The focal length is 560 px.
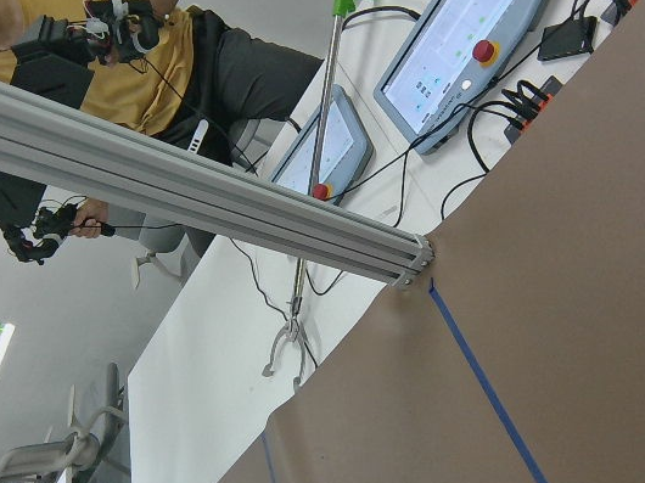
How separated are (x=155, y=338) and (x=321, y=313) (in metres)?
0.828

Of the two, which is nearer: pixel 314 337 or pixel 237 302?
pixel 314 337

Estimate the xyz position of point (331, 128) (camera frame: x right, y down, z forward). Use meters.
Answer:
(0.018, -0.220, 1.101)

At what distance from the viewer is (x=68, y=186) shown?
1.572 ft

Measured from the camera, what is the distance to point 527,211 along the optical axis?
58.2cm

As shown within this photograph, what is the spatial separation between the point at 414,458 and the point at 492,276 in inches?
8.72

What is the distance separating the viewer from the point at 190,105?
1.574 metres

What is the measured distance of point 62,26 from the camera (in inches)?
41.72

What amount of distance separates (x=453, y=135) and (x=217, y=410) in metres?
0.797

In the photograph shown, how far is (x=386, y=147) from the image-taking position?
3.245 ft

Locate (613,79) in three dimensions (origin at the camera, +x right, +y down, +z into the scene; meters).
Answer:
(0.283, -0.157, 0.539)

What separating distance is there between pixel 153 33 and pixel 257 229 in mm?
863

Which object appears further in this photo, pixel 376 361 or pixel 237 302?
pixel 237 302

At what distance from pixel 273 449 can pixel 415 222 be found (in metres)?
0.411

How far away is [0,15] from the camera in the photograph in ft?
4.291

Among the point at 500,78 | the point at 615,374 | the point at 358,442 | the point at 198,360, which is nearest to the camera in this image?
the point at 615,374

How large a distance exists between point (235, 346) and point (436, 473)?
73.7cm

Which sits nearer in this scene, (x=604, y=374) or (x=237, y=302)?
(x=604, y=374)

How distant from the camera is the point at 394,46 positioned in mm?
1045

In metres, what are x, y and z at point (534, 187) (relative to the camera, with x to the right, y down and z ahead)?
(0.222, -0.056, 0.582)

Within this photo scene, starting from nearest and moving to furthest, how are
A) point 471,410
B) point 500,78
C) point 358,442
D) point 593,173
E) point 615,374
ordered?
point 615,374, point 593,173, point 471,410, point 358,442, point 500,78

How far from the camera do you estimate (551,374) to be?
51.2 cm

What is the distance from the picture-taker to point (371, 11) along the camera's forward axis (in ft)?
3.703
